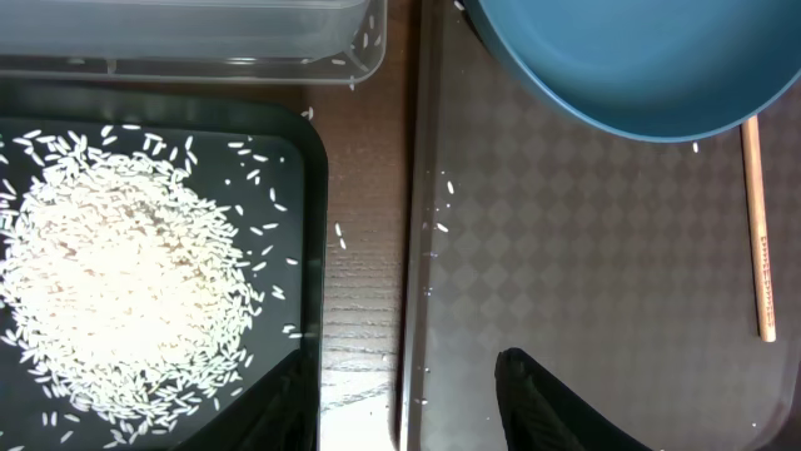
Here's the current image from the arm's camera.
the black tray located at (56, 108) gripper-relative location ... left: 0.15 m, then up: 0.04 m, then forward: 0.11 m
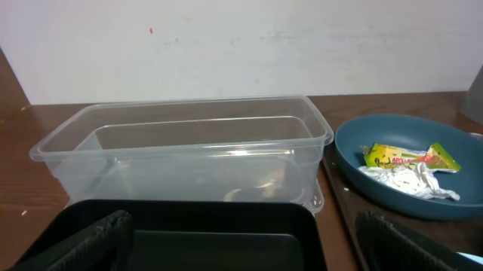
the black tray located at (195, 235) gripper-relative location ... left: 0.05 m, then down: 0.15 m, then forward: 0.13 m
